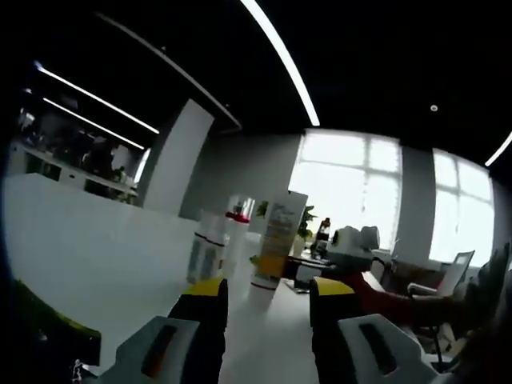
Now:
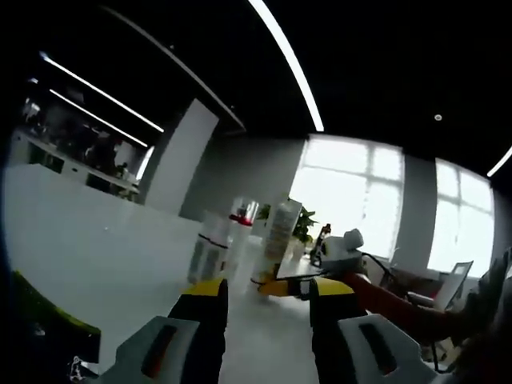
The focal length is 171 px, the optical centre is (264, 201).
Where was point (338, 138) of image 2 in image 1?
[335, 132]
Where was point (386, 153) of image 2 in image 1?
[382, 145]
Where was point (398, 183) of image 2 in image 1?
[396, 175]
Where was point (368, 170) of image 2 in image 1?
[366, 163]
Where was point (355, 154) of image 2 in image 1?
[352, 147]
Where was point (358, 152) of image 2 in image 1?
[355, 145]
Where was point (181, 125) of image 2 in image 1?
[176, 125]
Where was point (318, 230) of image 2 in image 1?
[317, 224]
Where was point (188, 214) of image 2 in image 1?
[187, 214]
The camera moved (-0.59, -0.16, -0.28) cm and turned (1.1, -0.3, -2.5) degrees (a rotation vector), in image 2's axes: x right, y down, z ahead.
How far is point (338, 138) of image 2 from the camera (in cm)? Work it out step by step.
Same point in image 1: (335, 132)
Lens distortion: too large to triangulate
Depth ≈ 247.2 cm
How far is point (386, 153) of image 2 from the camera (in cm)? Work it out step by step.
Same point in image 1: (382, 145)
Lens distortion: too large to triangulate
Depth ≈ 205.7 cm
